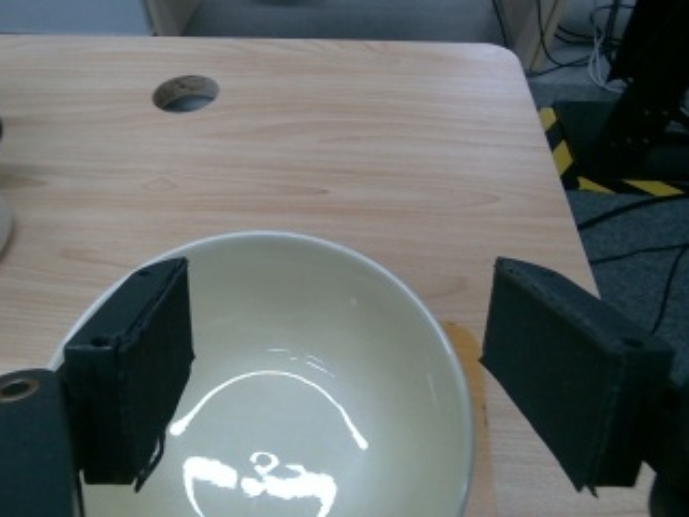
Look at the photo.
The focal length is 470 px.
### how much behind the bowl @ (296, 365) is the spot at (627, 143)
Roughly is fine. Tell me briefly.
About 1042 millimetres.

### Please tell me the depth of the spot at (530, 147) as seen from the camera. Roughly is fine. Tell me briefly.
Depth: 307 millimetres.

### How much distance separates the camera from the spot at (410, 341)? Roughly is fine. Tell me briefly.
154 millimetres.

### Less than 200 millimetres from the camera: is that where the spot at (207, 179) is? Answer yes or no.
no

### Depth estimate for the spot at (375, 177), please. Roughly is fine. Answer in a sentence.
The spot at (375, 177) sits about 286 millimetres away.

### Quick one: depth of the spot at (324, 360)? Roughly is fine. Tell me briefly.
188 millimetres from the camera.

